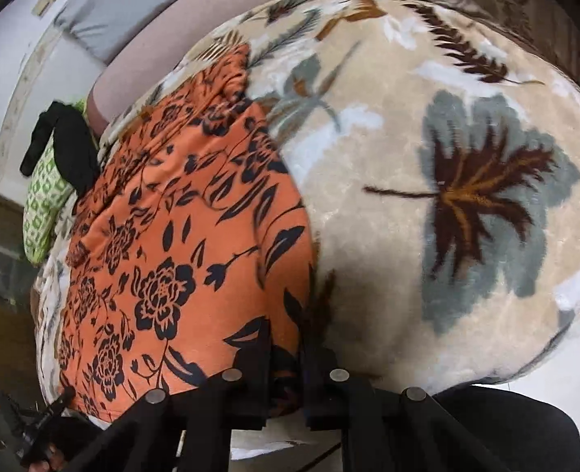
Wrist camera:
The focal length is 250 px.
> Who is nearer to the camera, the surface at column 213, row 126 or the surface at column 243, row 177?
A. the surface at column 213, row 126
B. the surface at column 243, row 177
B. the surface at column 243, row 177
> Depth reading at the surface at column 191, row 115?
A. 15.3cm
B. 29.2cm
B. 29.2cm
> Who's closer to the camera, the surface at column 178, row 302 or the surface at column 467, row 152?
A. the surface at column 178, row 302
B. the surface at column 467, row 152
B. the surface at column 467, row 152
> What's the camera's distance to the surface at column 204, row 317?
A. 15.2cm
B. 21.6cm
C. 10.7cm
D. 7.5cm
A. 15.2cm
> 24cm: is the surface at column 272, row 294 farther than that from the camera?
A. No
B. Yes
A. No
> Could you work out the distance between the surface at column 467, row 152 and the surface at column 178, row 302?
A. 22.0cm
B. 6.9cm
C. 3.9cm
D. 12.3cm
A. 22.0cm
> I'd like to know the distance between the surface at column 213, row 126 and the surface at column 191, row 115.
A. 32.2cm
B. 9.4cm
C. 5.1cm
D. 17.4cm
B. 9.4cm
